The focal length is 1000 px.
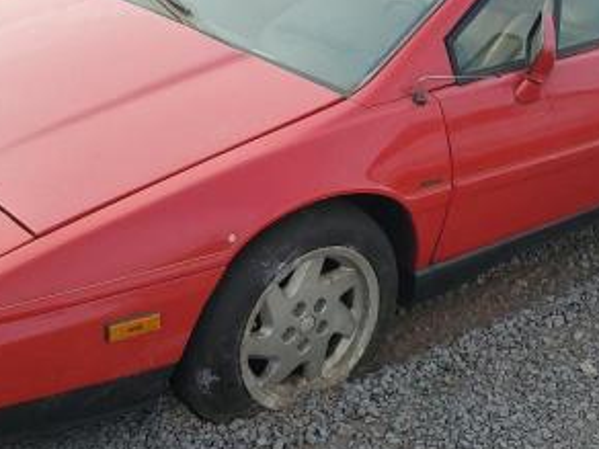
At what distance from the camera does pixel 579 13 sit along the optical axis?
3.03 meters

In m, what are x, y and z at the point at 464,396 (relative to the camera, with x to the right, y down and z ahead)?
(0.46, 0.48, 2.80)

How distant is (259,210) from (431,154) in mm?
566

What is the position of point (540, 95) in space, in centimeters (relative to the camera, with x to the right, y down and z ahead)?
(70, -37, 286)

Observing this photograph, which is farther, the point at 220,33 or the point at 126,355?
the point at 220,33

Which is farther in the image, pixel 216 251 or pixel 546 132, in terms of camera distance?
pixel 546 132

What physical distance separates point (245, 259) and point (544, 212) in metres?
1.12

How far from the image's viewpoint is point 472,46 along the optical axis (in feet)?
9.08

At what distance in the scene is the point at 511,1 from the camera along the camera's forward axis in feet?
9.37

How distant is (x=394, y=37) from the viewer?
270 cm

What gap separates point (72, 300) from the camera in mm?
2130

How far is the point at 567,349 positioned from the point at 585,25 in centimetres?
100

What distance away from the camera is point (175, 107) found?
254 cm

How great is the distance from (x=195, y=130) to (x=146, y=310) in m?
0.48

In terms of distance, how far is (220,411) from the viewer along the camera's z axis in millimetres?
2548

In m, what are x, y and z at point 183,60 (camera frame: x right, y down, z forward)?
(-0.32, -0.46, 2.76)

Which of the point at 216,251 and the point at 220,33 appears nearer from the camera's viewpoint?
the point at 216,251

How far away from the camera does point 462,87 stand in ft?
8.90

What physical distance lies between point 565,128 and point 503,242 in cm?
39

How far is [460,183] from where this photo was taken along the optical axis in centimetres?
275

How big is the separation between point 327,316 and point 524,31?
3.32ft
